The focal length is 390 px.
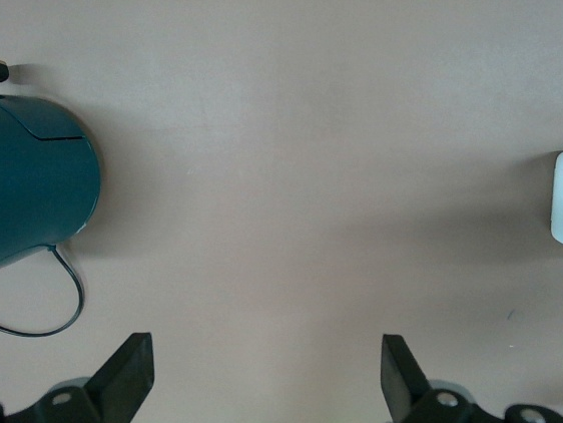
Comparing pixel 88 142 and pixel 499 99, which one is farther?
pixel 88 142

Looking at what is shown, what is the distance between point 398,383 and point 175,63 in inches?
22.23

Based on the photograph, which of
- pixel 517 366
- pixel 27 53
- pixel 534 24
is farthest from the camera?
pixel 517 366

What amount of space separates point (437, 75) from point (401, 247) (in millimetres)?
263

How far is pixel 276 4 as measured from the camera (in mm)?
554

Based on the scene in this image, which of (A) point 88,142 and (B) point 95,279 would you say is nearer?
(A) point 88,142

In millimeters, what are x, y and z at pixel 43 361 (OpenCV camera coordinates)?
(-425, 268, 698)

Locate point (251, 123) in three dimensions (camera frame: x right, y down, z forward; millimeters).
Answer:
(-45, -133, 590)

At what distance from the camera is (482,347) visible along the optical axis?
637mm

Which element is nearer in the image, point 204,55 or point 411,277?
point 204,55

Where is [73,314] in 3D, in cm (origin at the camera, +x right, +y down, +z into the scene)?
(-35.8, 17.7, 67.2)

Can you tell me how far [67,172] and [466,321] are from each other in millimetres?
647

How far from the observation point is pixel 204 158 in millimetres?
605

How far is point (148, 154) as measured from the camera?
0.610 metres

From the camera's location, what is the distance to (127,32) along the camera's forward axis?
57.6 cm

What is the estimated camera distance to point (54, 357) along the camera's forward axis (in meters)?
0.695

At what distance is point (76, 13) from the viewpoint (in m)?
0.575

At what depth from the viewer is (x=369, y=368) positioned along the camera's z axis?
2.156ft

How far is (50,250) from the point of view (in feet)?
2.116

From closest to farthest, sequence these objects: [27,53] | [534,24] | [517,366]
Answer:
[534,24]
[27,53]
[517,366]

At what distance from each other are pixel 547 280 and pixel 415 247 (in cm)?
22.2

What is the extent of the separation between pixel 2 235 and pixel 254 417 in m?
0.502

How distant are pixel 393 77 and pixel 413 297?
34.6 cm
